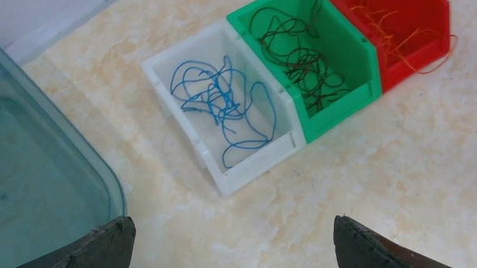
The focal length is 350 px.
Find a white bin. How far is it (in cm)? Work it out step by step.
Pixel: (218, 42)
Edge pixels: (183, 42), (271, 167)
Apparent size = √((271 − 183)² + (167 − 42)²) = 153 px
Physical size ≈ 18.4 cm
Depth = focal length × physical size / apparent size = 350 × 18.4 / 153 = 42.1 cm
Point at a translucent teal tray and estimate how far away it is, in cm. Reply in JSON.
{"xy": [3, 186], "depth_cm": 44.3}
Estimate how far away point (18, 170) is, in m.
0.449
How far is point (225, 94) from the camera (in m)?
0.468
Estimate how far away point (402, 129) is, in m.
0.456
